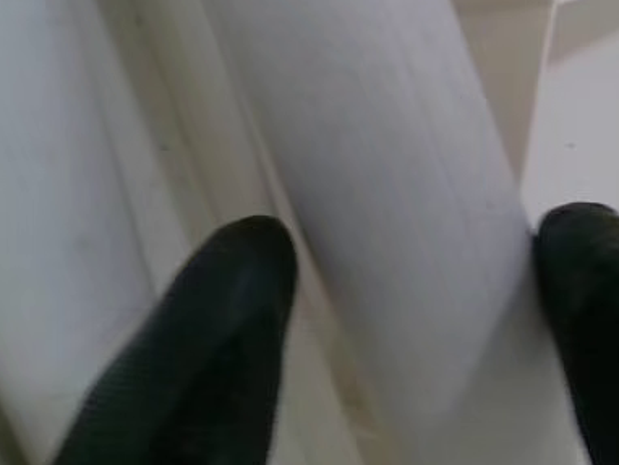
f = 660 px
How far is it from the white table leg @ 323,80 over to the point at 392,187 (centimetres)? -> approximately 1.7 cm
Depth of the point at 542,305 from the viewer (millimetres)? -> approximately 91 mm
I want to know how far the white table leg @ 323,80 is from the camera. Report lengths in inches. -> approximately 3.3 in
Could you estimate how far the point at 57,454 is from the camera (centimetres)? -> approximately 6.6 cm
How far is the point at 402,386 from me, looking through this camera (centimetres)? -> approximately 9.5 cm
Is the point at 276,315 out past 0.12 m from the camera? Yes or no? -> no
